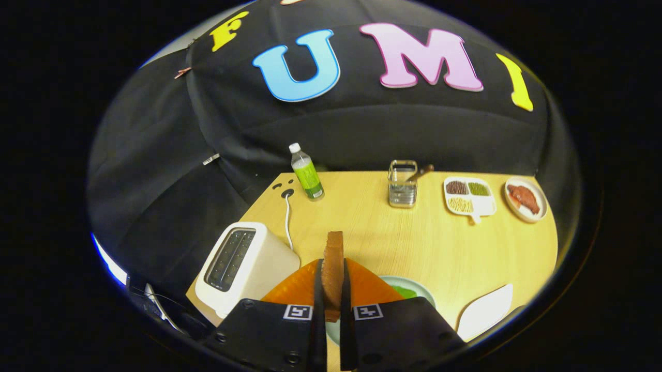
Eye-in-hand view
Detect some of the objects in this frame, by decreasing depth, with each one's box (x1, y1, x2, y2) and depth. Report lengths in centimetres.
- green plastic bottle: [289, 143, 324, 199], 47.4 cm
- clear glass container: [387, 160, 418, 208], 42.4 cm
- white toaster: [195, 222, 300, 319], 20.6 cm

